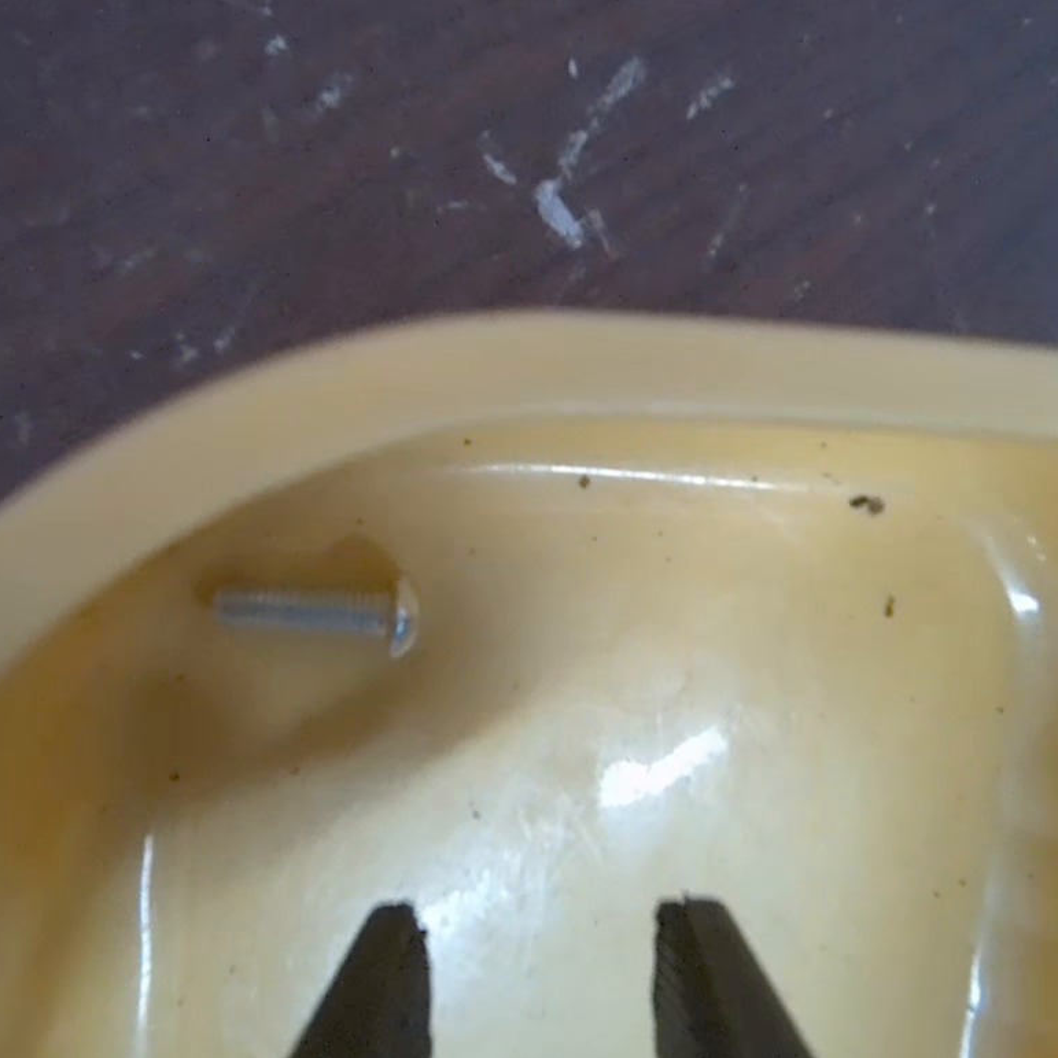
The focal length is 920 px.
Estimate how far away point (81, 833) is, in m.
0.11
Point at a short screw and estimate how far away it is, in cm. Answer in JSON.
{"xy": [250, 605], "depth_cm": 11.0}
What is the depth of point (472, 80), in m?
0.11
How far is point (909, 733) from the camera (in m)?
0.14
